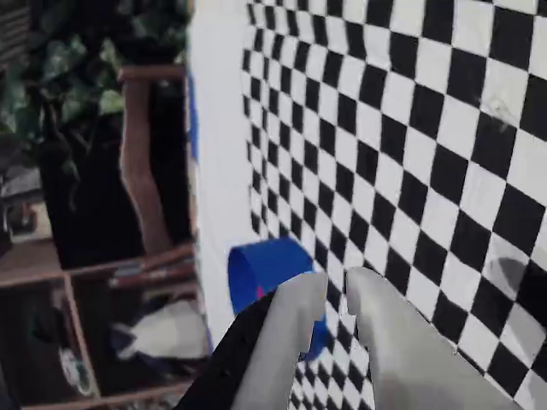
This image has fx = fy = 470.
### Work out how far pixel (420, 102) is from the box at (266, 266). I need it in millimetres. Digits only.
169

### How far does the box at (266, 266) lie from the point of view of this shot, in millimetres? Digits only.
312

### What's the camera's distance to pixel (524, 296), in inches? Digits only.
5.9

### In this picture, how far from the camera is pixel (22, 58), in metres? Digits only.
0.772

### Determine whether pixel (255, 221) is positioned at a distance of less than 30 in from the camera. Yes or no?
Yes.

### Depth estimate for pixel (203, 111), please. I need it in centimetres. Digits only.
51.6

